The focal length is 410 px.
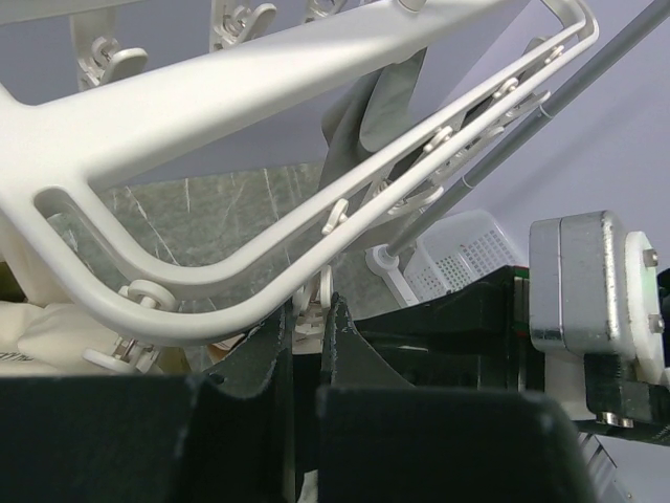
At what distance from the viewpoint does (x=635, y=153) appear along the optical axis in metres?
0.658

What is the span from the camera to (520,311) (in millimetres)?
171

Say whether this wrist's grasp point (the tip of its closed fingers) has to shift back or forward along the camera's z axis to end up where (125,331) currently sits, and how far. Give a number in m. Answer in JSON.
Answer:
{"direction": "back", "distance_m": 0.056}

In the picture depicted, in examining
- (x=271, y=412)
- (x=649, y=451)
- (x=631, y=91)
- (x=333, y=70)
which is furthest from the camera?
(x=649, y=451)

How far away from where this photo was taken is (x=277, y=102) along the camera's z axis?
136 mm

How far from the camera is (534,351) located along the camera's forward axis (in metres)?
0.168

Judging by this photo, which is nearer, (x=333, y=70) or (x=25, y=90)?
(x=333, y=70)

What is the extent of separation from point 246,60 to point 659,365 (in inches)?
6.02

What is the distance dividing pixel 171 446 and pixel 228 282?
78 mm

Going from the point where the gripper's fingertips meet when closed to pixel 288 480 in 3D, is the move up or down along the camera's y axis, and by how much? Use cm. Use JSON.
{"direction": "down", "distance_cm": 2.3}

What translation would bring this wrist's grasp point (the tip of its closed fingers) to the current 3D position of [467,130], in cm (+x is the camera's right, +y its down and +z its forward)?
(6.0, -6.8, 1.6)

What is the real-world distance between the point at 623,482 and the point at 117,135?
3.406 feet

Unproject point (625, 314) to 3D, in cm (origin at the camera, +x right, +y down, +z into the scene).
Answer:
(7.8, 1.6, 10.8)

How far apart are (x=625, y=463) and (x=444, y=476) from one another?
101.7 centimetres

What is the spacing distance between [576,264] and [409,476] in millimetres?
108

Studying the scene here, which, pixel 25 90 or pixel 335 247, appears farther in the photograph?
pixel 25 90

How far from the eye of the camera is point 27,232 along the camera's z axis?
92 millimetres

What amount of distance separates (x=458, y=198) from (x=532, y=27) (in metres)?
0.392

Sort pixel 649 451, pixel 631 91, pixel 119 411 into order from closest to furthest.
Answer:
pixel 119 411 < pixel 631 91 < pixel 649 451

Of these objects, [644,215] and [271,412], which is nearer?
[271,412]

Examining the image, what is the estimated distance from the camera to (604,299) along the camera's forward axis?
0.109 m

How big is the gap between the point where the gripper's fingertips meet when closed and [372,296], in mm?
581

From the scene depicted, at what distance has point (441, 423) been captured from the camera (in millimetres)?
32

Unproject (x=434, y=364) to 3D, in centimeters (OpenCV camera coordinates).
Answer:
(4.6, 4.9, 18.4)

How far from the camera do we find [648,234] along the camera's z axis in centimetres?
66.9

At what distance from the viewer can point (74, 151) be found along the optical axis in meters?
0.101

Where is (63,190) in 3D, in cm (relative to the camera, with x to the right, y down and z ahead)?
(-6.5, -1.5, 9.8)
